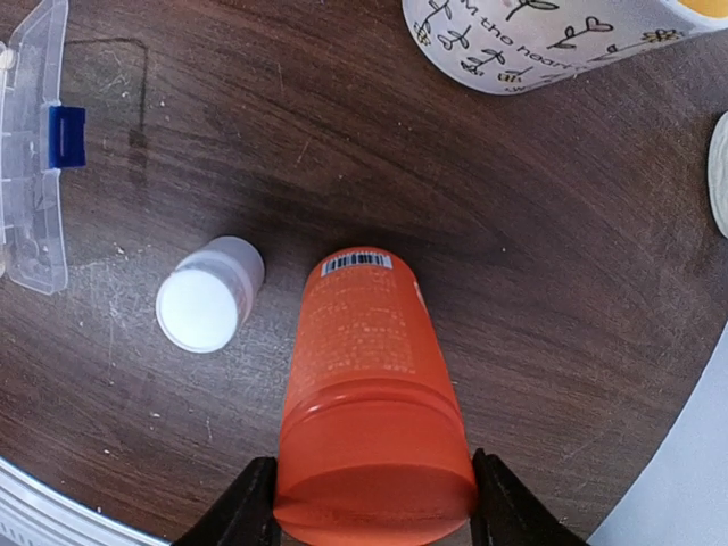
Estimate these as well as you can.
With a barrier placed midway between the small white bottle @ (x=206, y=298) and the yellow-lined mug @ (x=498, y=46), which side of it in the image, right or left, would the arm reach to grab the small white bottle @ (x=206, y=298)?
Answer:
left
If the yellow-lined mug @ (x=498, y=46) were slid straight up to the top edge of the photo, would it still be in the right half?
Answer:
yes
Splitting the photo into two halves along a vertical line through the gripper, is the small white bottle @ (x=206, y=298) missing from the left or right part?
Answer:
right
